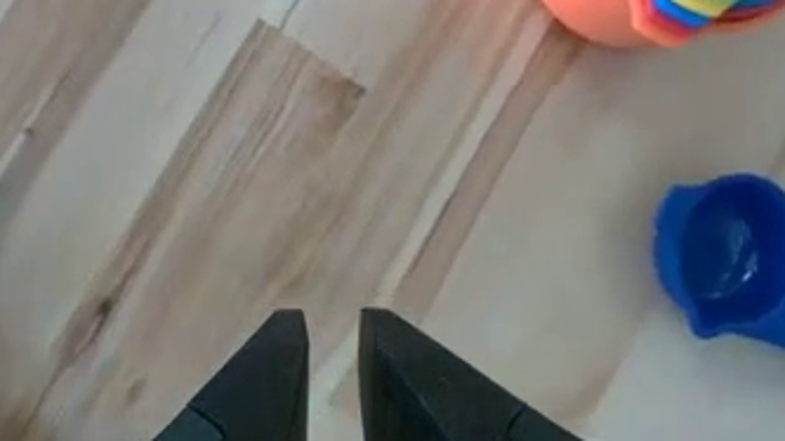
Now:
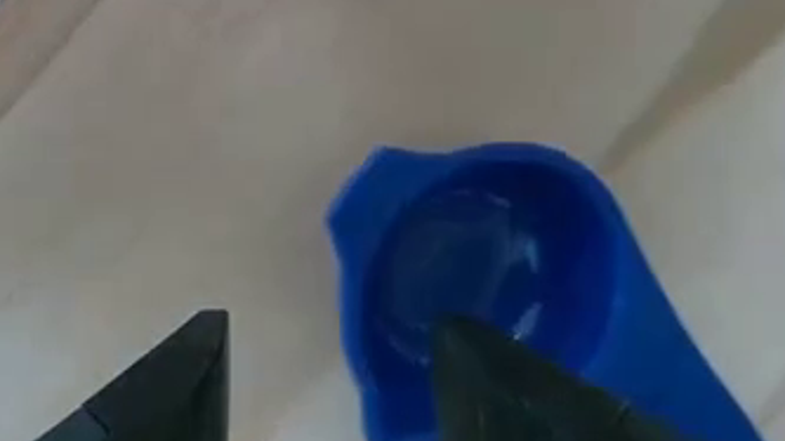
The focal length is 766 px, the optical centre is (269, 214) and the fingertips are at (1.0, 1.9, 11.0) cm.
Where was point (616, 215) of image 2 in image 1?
out of view
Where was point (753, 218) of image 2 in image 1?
out of view
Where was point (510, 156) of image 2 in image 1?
[733, 181]
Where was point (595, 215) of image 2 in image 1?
[778, 206]
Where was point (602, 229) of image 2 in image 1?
[783, 213]
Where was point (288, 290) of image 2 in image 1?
[630, 266]
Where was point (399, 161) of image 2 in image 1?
[683, 191]
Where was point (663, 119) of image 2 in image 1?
out of view
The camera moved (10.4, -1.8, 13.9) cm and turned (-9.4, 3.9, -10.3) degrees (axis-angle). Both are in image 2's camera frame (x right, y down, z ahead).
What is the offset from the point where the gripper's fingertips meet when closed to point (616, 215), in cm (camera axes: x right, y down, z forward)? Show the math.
In image 1: out of view, so can't triangulate
Depth ≈ 13.2 cm
Right of the camera = (x − centre x) × depth ÷ focal length = (616 − 269) × 13.2 ÷ 766 = 6.0 cm
Down from the camera = (y − centre y) × depth ÷ focal length = (215 − 214) × 13.2 ÷ 766 = 0.0 cm
Offset = (right, down, depth) − fingertips = (6.0, 0.0, 13.2) − (1.0, 1.9, 11.0) = (5.0, -1.9, 2.2) cm
Would closing now pinch that exact spot? no
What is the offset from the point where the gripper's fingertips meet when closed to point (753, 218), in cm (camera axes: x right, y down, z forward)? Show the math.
In image 1: out of view, so can't triangulate
Depth ≈ 16.4 cm
Right of the camera = (x − centre x) × depth ÷ focal length = (753 − 269) × 16.4 ÷ 766 = 10.4 cm
Down from the camera = (y − centre y) × depth ÷ focal length = (218 − 214) × 16.4 ÷ 766 = 0.1 cm
Offset = (right, down, depth) − fingertips = (10.4, 0.1, 16.4) − (1.0, 1.9, 11.0) = (9.4, -1.8, 5.4) cm
Would closing now pinch that exact spot? no
